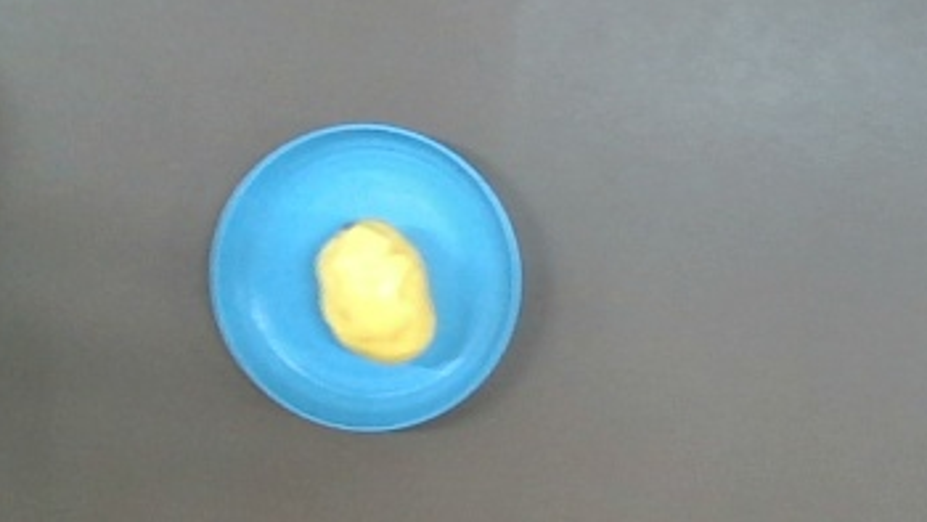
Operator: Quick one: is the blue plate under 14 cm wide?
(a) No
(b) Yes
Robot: a
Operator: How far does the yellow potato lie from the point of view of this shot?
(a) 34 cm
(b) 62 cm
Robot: b
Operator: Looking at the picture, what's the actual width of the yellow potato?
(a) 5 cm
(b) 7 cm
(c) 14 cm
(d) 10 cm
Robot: b
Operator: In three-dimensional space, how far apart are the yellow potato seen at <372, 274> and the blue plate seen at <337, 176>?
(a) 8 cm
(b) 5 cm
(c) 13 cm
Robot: a
